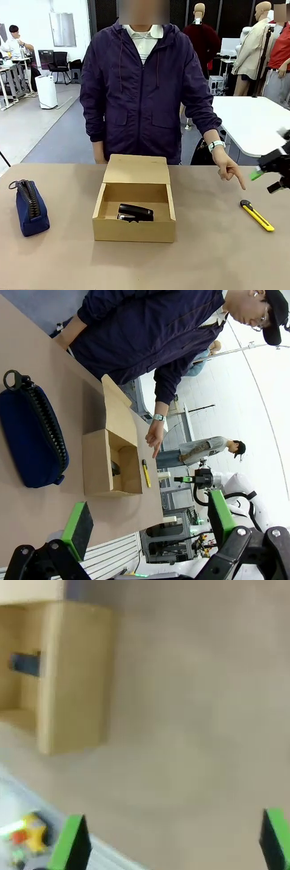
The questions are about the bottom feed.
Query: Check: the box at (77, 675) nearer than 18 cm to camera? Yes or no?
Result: no
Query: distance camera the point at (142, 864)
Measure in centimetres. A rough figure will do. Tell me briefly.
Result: The range from the camera to the point at (142, 864) is 41 cm.
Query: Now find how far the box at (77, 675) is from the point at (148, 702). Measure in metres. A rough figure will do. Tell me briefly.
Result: The Euclidean distance from the point at (148, 702) to the box at (77, 675) measures 0.09 m.
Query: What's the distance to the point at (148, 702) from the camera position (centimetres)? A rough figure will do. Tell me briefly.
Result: The point at (148, 702) sits 37 cm from the camera.
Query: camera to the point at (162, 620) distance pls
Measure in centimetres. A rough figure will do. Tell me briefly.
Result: The point at (162, 620) appears at a camera distance of 34 cm.
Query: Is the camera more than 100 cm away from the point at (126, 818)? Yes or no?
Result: no
